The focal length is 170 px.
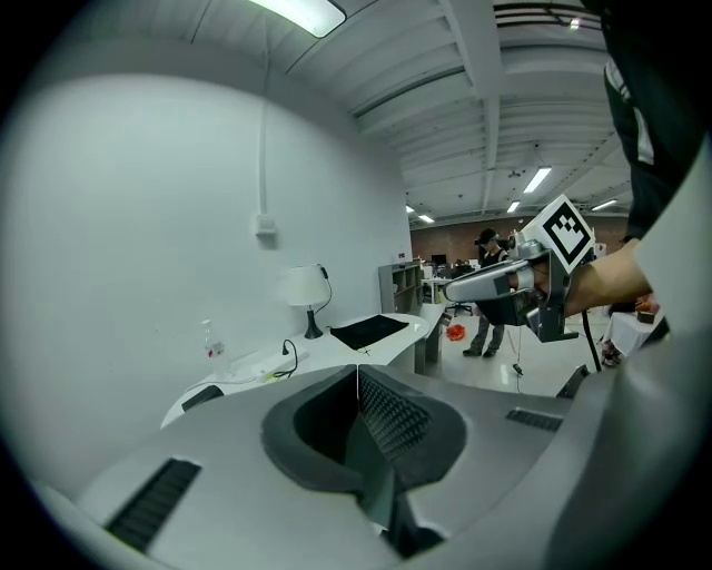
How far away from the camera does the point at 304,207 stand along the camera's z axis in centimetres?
89.1

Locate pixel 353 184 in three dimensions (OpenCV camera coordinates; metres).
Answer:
(-0.026, -0.824, 1.228)

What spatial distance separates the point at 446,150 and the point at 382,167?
1.229 metres

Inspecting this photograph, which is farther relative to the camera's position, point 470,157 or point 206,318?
point 470,157

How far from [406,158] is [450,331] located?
282.7 cm

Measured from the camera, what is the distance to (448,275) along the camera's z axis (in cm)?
354.6

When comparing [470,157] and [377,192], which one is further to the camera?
[470,157]

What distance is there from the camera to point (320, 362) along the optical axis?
1.950ft

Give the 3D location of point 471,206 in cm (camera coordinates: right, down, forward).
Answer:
(326.9, -228.5, 397.8)

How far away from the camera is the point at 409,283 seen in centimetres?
185.0

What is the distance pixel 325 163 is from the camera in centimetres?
99.5

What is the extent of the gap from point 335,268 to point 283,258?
0.375 metres

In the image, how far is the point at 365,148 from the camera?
4.503 ft

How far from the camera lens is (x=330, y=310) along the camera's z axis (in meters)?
1.067

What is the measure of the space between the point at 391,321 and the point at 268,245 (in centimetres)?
75.2

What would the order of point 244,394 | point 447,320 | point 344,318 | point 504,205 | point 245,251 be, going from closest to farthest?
point 244,394
point 245,251
point 344,318
point 447,320
point 504,205

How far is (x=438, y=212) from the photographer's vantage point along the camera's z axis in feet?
14.088

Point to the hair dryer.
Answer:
(200, 394)
